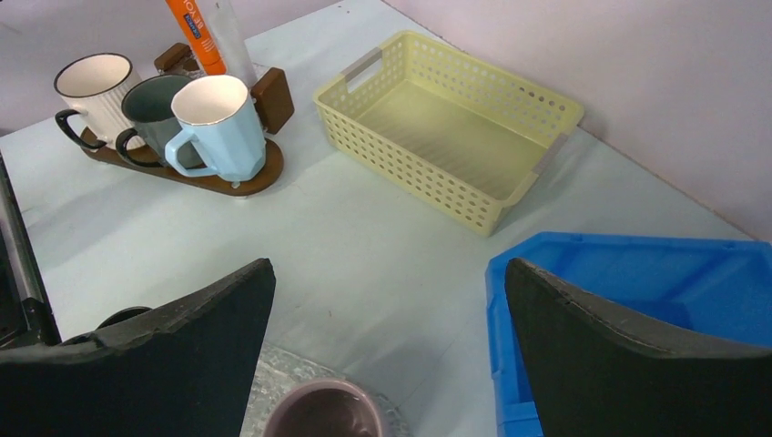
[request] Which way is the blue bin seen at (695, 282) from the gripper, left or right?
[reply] right
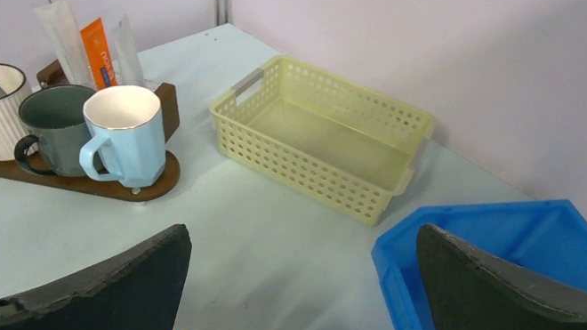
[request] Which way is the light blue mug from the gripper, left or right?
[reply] left
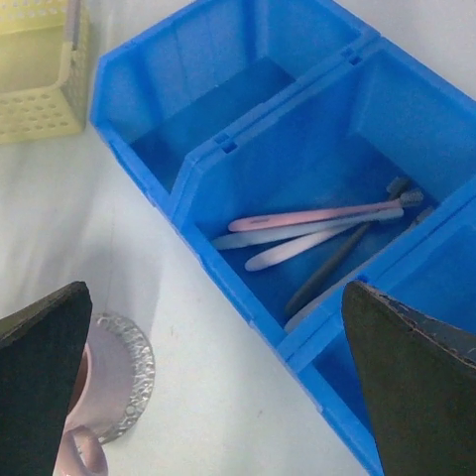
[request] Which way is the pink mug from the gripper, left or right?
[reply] left
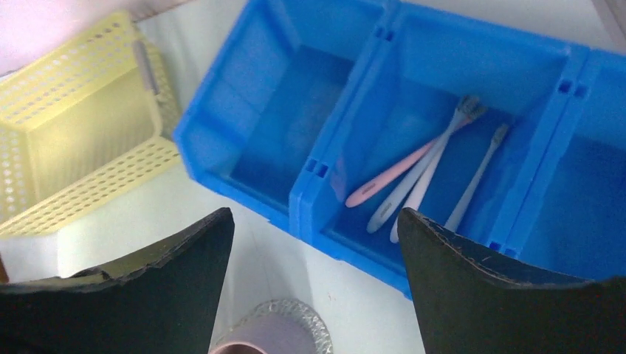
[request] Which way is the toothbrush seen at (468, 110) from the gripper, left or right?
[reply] right
